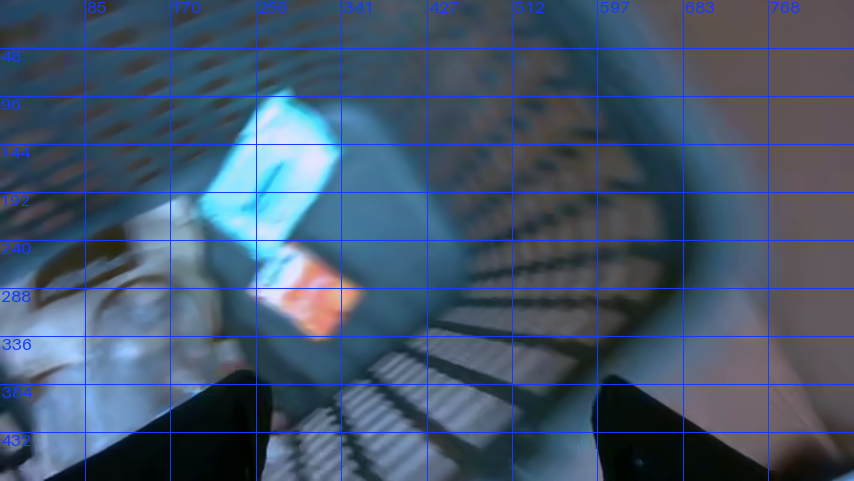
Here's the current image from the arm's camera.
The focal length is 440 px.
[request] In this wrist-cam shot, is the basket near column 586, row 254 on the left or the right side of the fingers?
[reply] right
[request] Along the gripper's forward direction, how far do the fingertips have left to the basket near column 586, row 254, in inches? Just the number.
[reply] 6.6
